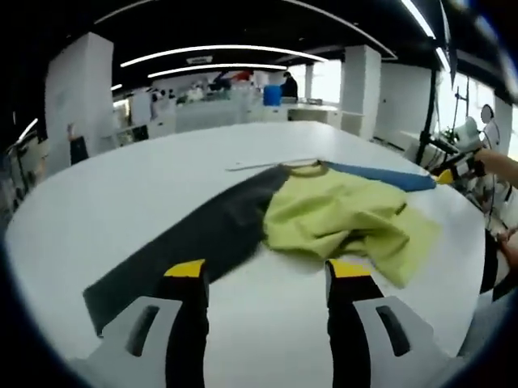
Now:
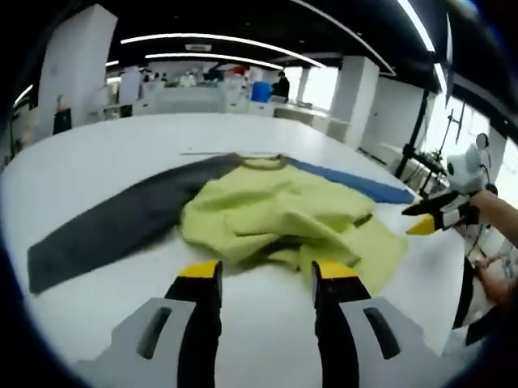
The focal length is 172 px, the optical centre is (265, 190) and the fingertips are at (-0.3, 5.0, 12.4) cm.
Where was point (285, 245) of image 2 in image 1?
[353, 238]
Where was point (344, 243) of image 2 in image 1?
[399, 230]
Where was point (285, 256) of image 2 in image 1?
[356, 247]
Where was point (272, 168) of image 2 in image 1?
[317, 174]
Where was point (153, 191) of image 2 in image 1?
[228, 209]
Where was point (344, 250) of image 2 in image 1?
[398, 235]
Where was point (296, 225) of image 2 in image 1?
[362, 221]
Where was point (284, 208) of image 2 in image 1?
[347, 208]
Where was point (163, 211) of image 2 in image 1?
[244, 226]
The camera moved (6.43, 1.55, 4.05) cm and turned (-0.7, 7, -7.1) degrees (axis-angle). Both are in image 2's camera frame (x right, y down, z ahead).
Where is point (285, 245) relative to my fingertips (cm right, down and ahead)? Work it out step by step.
In image 1: (353, 238)
Lens distortion: too large to triangulate
Depth by eye ≈ 17.2 cm
Right of the camera ≈ 2.0 cm
Down from the camera ≈ 5.7 cm
Offset = (right, down, depth) − fingertips = (2.0, 5.7, 17.2) − (-0.3, 5.0, 12.4) = (2.3, 0.7, 4.8) cm
If I closed now, would that point be between the fingertips? no
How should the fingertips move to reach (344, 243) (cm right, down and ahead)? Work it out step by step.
In image 1: (399, 230)
Lens distortion: too large to triangulate
Depth by eye ≈ 14.2 cm
Right of the camera ≈ 7.2 cm
Down from the camera ≈ 4.9 cm
Offset = (right, down, depth) − fingertips = (7.2, 4.9, 14.2) − (-0.3, 5.0, 12.4) = (7.5, -0.1, 1.8) cm
If I closed now, would that point be between the fingertips? no
